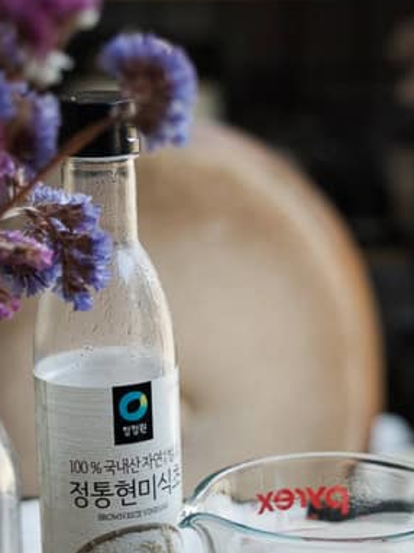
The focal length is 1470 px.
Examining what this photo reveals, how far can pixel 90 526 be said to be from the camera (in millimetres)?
688

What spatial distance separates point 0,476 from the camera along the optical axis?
1.90 ft

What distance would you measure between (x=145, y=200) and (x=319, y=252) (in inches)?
7.3

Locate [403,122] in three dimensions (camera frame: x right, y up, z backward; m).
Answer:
(0.37, 0.29, -2.79)

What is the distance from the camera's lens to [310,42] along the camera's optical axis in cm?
287

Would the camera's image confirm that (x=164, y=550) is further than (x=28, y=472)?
No

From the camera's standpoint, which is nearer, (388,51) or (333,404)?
(333,404)

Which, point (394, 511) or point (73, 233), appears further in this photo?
point (394, 511)

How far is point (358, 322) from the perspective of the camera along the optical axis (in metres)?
1.50

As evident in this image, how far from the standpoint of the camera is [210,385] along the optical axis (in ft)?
4.77

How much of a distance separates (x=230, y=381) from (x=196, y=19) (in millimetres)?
1523

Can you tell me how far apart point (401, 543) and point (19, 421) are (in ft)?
2.52

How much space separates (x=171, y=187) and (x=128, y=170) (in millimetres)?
706

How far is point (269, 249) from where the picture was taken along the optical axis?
1.45 m

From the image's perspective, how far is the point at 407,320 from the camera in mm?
2926

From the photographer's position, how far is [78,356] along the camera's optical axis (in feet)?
2.36

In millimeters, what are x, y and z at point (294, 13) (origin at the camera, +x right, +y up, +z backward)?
(169, 504, -2867)

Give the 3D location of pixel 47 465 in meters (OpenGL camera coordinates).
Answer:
(-0.08, -0.09, -0.70)

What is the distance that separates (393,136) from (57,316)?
6.91 ft

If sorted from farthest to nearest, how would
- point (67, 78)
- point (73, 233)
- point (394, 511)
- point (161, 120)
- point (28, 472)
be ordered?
point (67, 78)
point (28, 472)
point (394, 511)
point (73, 233)
point (161, 120)

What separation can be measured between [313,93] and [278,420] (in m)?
1.44

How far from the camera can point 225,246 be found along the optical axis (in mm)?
1441

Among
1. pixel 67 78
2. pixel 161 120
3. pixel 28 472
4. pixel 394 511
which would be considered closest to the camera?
pixel 161 120
